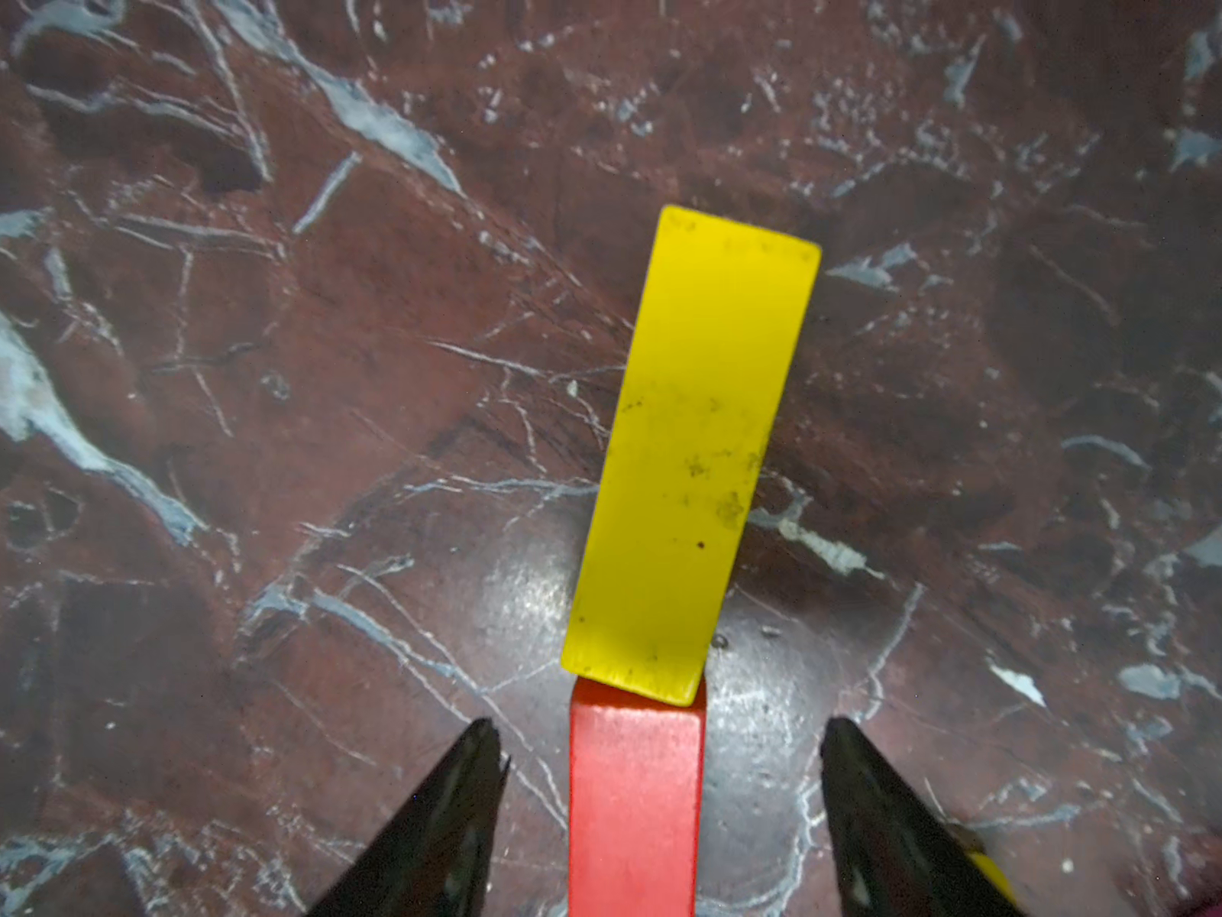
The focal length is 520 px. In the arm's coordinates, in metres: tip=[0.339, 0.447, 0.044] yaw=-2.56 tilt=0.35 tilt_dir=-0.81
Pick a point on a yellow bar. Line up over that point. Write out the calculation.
Yellow bar: pixel (691, 453)
Spot straight below the gripper: (665, 699)
Gap right in the picture ≈ 0.004 m
Gap up in the picture ≈ 0.049 m
Picture right, in the arm's axes = (cos(yaw), sin(yaw)) = (cos(-2.56), sin(-2.56)) = (-0.836, -0.549)
Picture up, in the arm's axes = (-sin(yaw), cos(yaw)) = (0.549, -0.836)
Move = gap right × picture right + gap up × picture up = 0.004 × (-0.836, -0.549) + 0.049 × (0.549, -0.836) = (0.024, -0.043) m
Target = tip + move = (0.339, 0.447) + (0.024, -0.043) = (0.363, 0.404) m
Length of the move = √(0.024² + (-0.043)²) = 0.049 m
Lined up already (within 0.02 m)? 0.049 ≥ 0.02, so no
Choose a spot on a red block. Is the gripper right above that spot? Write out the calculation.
Red block: pixel (634, 801)
Spot straight below the gripper: (665, 699)
Gap right in the picture ≈ -0.007 m
Gap up in the picture ≈ -0.023 m
Picture right, in the arm's axes = (cos(yaw), sin(yaw)) = (cos(-2.56), sin(-2.56)) = (-0.836, -0.549)
Picture up, in the arm's axes = (-sin(yaw), cos(yaw)) = (0.549, -0.836)
Move = gap right × picture right + gap up × picture up = -0.007 × (-0.836, -0.549) + (-0.023) × (0.549, -0.836) = (-0.007, 0.023) m
Target = tip + move = (0.339, 0.447) + (-0.007, 0.023) = (0.332, 0.470) m
Length of the move = √((-0.007)² + 0.023²) = 0.024 m
Lined up (within 0.02 m)? 0.024 ≥ 0.02, so no
